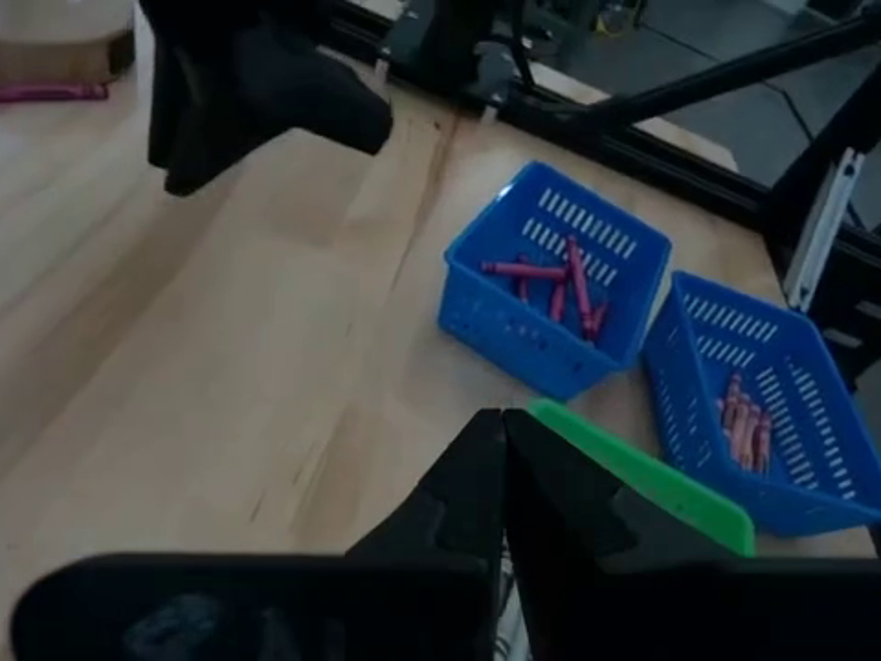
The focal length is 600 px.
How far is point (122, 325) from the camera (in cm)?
28.4
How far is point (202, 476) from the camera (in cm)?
25.1
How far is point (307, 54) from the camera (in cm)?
19.5
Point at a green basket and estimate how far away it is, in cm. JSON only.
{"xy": [707, 511], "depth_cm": 26.6}
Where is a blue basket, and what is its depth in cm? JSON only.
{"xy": [544, 210], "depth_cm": 42.5}
